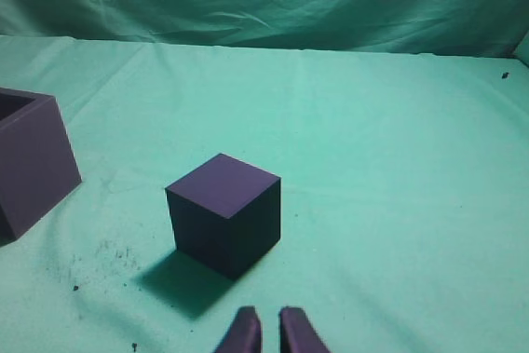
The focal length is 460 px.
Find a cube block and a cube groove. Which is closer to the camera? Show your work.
Cube block: at (223, 213), depth ≈ 27.0 cm
Cube groove: at (12, 157), depth ≈ 31.0 cm
Depths: 27.0 < 31.0
Closer: cube block
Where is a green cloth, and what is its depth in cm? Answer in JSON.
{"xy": [417, 185], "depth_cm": 37.8}
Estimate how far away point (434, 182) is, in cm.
38.5
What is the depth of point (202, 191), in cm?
28.8
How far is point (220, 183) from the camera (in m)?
0.294
